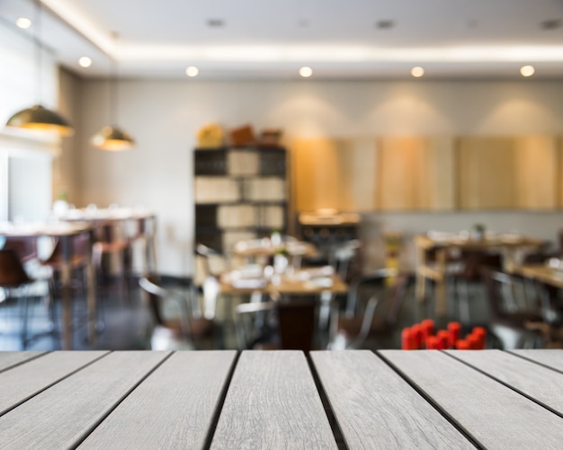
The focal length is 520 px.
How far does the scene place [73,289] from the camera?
300 inches

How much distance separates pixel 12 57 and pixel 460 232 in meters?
7.70

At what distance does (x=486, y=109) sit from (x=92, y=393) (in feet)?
31.8

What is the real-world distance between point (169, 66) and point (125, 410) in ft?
26.9

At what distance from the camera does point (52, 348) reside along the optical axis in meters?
5.19

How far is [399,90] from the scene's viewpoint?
941 cm

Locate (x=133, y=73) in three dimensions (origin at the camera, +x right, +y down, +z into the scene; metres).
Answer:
(-2.52, -2.59, 8.91)

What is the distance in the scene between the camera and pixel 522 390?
1053mm

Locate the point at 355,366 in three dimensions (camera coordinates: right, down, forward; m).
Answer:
(0.17, 0.33, 1.22)

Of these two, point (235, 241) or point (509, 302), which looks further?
point (235, 241)

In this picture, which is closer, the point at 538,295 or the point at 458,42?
the point at 538,295

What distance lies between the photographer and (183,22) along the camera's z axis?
7.12m

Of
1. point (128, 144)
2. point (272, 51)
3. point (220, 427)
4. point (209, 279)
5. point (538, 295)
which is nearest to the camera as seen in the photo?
point (220, 427)

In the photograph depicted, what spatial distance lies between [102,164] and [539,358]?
9052 mm

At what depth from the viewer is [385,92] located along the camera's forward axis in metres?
9.40

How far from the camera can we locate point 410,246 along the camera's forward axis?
31.5 feet

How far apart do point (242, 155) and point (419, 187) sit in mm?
3247

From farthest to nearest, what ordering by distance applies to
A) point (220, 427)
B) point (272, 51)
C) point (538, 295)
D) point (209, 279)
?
point (272, 51), point (209, 279), point (538, 295), point (220, 427)

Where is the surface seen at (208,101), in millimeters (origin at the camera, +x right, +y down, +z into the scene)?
(-1311, -2203, 9359)

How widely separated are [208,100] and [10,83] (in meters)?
3.31

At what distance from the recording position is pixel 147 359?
1277 mm

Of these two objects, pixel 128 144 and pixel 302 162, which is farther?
pixel 302 162

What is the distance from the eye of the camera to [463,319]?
6.63 metres
